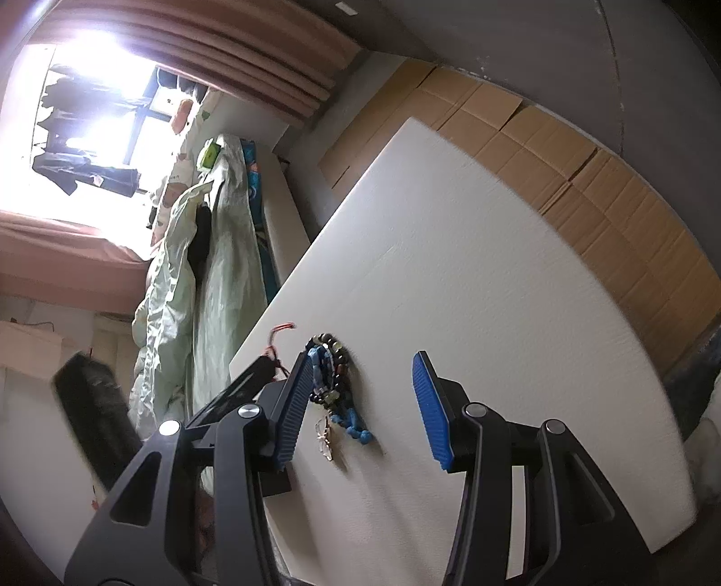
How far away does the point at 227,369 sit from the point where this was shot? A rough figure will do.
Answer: 0.45 m.
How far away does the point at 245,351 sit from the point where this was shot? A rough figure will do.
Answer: 0.38 m.
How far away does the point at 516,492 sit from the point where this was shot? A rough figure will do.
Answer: 0.11 m.
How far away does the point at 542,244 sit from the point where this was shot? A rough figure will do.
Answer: 0.12 m.
